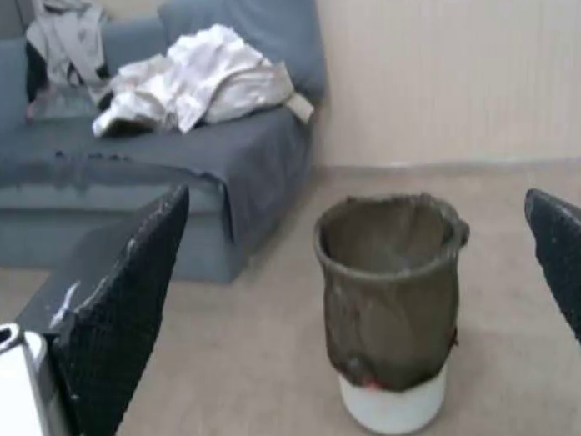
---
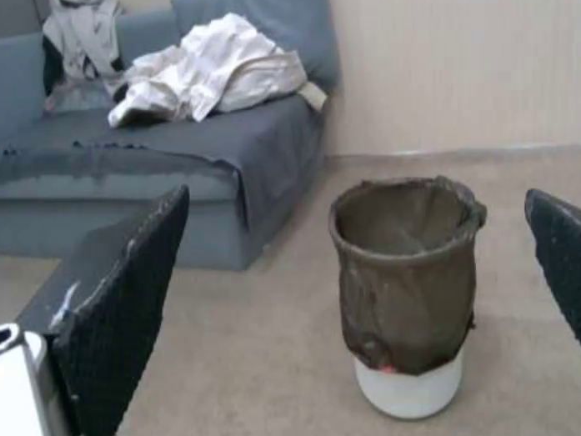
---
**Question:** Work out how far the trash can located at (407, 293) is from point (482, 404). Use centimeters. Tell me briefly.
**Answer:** ~23.1 centimeters

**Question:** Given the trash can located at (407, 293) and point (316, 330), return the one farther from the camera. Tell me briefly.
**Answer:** Point (316, 330), by depth.

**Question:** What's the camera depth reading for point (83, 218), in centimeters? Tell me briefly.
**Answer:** Maybe 130.7 centimeters.

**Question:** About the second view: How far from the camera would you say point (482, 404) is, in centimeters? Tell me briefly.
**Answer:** 67.3 centimeters, roughly.

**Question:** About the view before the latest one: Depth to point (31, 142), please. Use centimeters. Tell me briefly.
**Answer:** Maybe 142.9 centimeters.

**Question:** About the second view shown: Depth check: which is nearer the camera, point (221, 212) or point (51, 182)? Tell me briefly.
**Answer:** The nearer one is point (221, 212).

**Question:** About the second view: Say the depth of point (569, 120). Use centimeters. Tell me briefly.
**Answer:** Point (569, 120) sits about 141.8 centimeters away.

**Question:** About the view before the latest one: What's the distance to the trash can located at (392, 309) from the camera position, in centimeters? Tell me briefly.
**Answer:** 58.8 centimeters from the camera.

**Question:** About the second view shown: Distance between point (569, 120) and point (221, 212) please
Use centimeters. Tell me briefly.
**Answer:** The distance is about 125.6 centimeters.

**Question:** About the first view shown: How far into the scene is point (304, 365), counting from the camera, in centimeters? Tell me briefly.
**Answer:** Around 84.7 centimeters.

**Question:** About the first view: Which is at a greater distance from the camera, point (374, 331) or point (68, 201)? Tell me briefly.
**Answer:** Point (68, 201) is further away.

